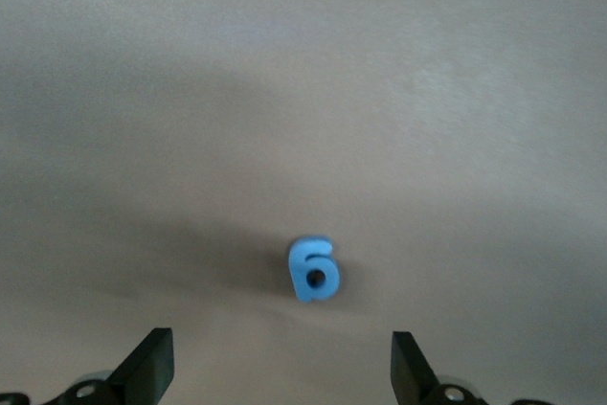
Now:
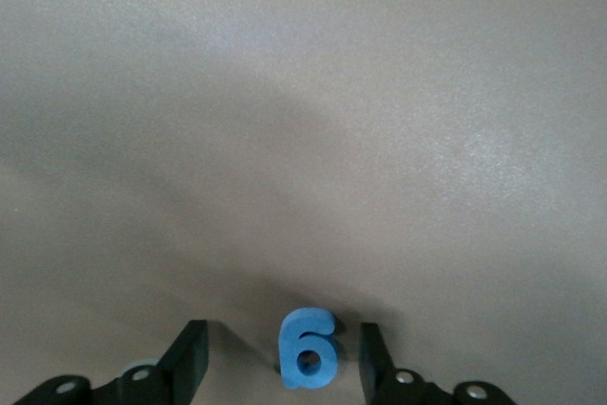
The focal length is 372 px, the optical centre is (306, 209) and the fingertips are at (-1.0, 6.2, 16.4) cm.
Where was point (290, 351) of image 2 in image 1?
[299, 271]
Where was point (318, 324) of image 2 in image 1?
[319, 247]
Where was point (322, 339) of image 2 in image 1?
[324, 259]
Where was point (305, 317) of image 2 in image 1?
[307, 243]
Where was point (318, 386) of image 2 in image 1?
[326, 297]
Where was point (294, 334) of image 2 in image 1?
[300, 258]
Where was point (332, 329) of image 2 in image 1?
[331, 250]
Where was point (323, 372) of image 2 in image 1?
[329, 285]
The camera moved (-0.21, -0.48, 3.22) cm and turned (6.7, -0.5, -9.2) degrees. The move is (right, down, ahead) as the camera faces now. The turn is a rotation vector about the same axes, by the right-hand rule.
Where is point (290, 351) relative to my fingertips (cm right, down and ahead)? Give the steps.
Same point in image 1: (299, 271)
Lens distortion: small
With the camera's turn undone = (299, 271) rotated by (-6.7, 0.5, 9.2) degrees = (288, 315)
Disparity in y = 315 - 351 = -36 px
Pixels from centre = 315 - 209 = 106 px
Depth = (focal length × move down - pixels from centre × move ahead) / disparity = (372 × (-0.48) - 106 × 3.22) / (-36) = (-178.56 - 341.32) / (-36) = -519.88 / (-36) = 14.4 cm
Right of the camera = (x - centre x) × depth / focal length = (290 - 306) × 14.4 / 372 = -0.6 cm
Down from the camera = (y - centre y) × depth / focal length = (351 - 209) × 14.4 / 372 = 5.5 cm
From the fingertips = (right, down, depth) - fingertips = (-0.6, 5.5, 14.4) - (-1.0, 6.2, 16.4) = (0.4, -0.7, -2.0) cm
Between the fingers? yes
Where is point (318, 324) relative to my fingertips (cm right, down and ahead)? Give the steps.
Same point in image 1: (319, 247)
Lens distortion: small
With the camera's turn undone = (319, 247) rotated by (-6.7, 0.5, 9.2) degrees = (313, 293)
Disparity in y = 293 - 324 = -31 px
Pixels from centre = 293 - 209 = 84 px
Depth = (focal length × move down - pixels from centre × move ahead) / disparity = (372 × (-0.48) - 84 × 3.22) / (-31) = (-178.56 - 270.48) / (-31) = -449.04 / (-31) = 14.5 cm
Right of the camera = (x - centre x) × depth / focal length = (318 - 306) × 14.5 / 372 = 0.5 cm
Down from the camera = (y - centre y) × depth / focal length = (324 - 209) × 14.5 / 372 = 4.5 cm
From the fingertips = (right, down, depth) - fingertips = (0.5, 4.5, 14.5) - (-1.0, 6.2, 16.4) = (1.5, -1.7, -1.9) cm
Between the fingers? no
